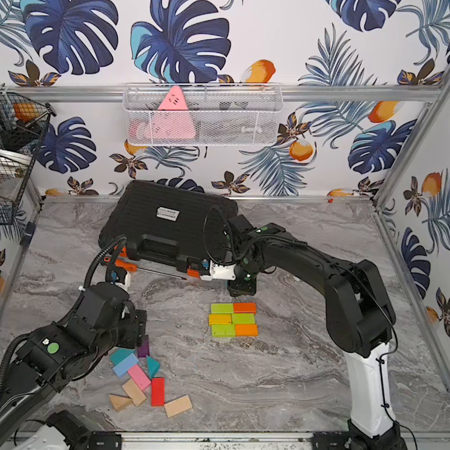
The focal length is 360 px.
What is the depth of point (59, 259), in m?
1.082
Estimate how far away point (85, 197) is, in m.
1.292
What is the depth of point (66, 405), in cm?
82.9
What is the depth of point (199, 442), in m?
0.786
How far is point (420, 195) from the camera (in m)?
1.061
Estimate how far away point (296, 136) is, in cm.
108.5
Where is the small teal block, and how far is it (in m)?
(153, 367), 0.861 m
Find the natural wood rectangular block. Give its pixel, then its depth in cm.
(173, 407), 81.5 cm
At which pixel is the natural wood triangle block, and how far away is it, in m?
(118, 402), 0.811 m
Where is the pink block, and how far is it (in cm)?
(139, 376), 85.7 cm
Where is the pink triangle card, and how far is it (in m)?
(172, 116), 0.940 m
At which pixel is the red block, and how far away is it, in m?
(158, 384), 0.861 m
